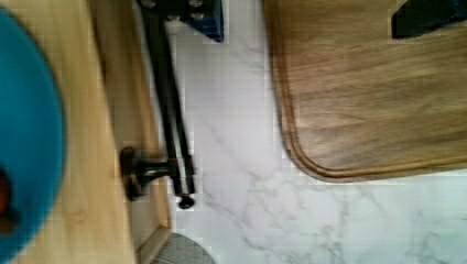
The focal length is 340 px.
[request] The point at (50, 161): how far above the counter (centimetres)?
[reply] roughly 14.9 centimeters
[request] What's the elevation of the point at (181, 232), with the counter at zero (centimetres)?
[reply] roughly 0.0 centimeters
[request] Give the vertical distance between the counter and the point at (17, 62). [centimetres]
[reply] roughly 13.8 centimeters
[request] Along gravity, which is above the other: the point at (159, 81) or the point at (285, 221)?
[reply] the point at (159, 81)
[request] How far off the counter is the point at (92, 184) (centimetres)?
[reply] roughly 13.1 centimeters
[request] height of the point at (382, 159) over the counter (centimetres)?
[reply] roughly 1.5 centimeters
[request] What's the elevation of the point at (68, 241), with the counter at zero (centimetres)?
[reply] roughly 13.0 centimeters
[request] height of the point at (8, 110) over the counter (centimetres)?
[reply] roughly 13.3 centimeters
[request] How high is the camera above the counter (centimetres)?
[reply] roughly 39.9 centimeters
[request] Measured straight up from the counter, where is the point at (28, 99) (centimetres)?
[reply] roughly 13.8 centimeters
